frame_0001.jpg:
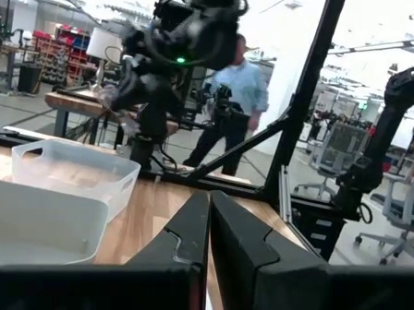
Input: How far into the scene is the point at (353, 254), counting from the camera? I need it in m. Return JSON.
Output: {"answer_m": 2.71}
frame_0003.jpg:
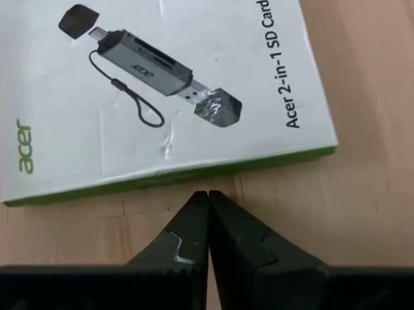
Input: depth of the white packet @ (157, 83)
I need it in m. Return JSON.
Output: {"answer_m": 0.10}
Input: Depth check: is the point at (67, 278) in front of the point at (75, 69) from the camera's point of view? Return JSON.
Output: {"answer": true}
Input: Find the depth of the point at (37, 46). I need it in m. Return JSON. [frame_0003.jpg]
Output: {"answer_m": 0.11}
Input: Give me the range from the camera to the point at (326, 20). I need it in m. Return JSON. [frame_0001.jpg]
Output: {"answer_m": 0.71}
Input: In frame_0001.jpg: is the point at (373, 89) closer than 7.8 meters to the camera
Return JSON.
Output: {"answer": true}
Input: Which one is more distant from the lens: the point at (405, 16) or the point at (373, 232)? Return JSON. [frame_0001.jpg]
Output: {"answer": "point at (405, 16)"}
